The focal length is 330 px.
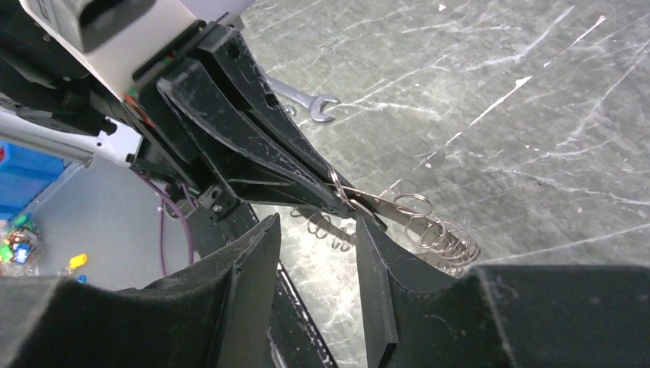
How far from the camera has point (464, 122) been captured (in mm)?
452

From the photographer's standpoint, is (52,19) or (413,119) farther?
(413,119)

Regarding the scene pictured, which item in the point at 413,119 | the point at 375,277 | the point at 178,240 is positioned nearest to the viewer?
the point at 375,277

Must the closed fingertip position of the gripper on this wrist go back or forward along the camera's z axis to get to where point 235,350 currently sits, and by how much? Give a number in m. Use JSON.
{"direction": "back", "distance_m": 0.072}

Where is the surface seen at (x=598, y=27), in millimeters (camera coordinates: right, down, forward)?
(341, -198, 420)

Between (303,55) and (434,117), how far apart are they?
0.880ft

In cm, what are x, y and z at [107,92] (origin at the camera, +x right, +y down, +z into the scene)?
(-14.5, -5.8, 21.4)

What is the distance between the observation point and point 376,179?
0.477 m

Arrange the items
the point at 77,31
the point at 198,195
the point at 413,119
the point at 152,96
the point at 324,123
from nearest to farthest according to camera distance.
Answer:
the point at 77,31 < the point at 152,96 < the point at 198,195 < the point at 413,119 < the point at 324,123

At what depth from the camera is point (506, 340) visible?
0.096 ft

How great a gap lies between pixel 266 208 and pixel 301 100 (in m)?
0.191

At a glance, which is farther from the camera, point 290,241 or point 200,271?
point 290,241

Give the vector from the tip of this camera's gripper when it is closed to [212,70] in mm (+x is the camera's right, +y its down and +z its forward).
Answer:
(-55, -76, 20)

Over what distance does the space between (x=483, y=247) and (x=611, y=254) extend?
0.126m

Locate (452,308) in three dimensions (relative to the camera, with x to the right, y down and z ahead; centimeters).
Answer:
(1.4, 1.5, 3.9)

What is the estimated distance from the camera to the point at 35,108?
23.5 cm

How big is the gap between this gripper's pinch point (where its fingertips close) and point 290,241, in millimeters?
365

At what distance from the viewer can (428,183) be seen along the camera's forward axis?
44.8 cm

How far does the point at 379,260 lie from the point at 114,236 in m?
0.715

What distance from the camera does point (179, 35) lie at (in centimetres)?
16.9

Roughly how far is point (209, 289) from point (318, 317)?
1.374 ft

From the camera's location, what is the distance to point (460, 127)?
452 millimetres

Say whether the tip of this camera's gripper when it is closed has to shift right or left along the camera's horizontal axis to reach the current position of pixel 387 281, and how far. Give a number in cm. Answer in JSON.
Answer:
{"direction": "right", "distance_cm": 1.9}

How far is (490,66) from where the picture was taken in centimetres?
45.9

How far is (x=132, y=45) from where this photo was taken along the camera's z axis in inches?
6.05

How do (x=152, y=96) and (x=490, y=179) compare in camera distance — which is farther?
(x=490, y=179)

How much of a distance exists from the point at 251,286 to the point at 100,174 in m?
0.794
